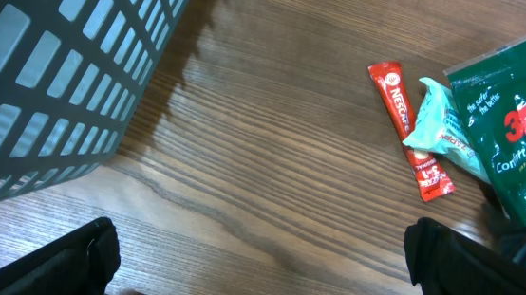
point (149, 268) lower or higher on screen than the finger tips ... Lower
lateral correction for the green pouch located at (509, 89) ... Right
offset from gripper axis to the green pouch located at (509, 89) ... 23.7 centimeters to the right; 2.8 centimeters down
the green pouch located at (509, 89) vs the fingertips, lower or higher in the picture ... Higher
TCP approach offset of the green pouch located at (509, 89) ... 21.4 centimeters
